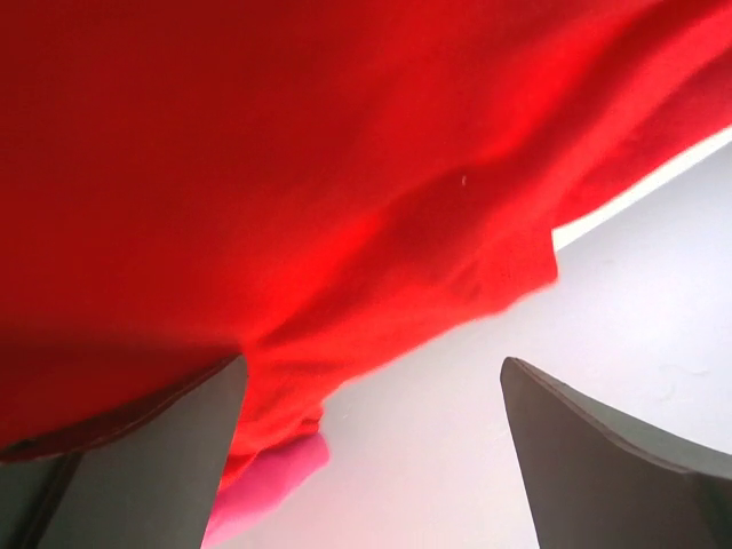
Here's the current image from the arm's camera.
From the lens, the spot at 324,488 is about 44.5 centimeters away.
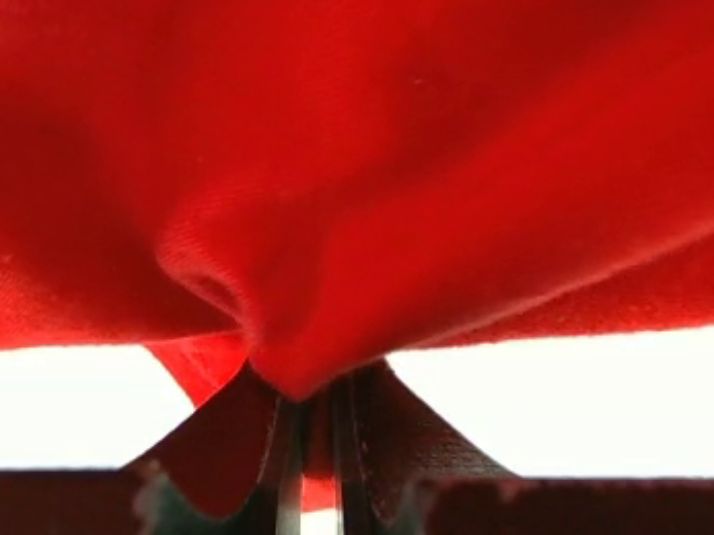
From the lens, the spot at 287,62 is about 9.0 centimeters away.
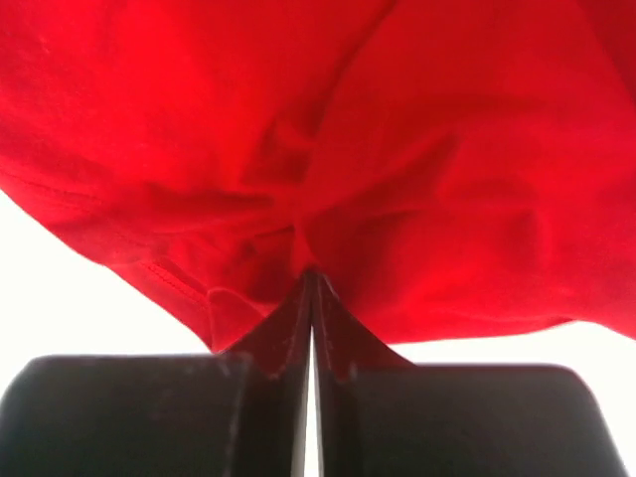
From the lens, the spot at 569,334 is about 19.0 centimeters away.
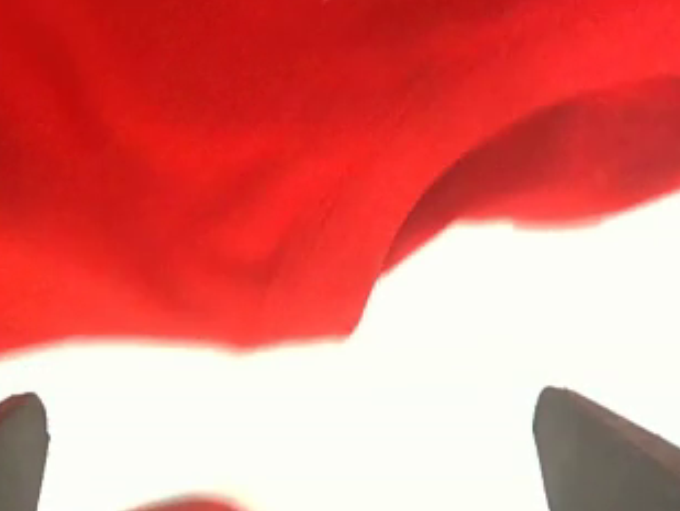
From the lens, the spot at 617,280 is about 29.8 centimeters away.
